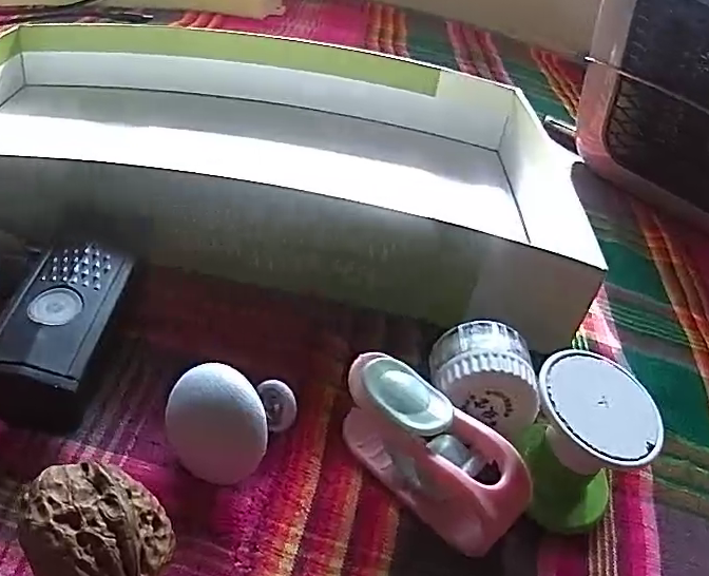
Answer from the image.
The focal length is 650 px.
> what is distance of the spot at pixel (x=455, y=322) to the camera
7.7in
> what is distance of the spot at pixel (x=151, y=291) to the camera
7.2in
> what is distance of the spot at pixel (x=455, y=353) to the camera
6.2in
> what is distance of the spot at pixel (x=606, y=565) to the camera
5.7in
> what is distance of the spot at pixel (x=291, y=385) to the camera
6.5in
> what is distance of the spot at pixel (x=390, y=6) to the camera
22.1in
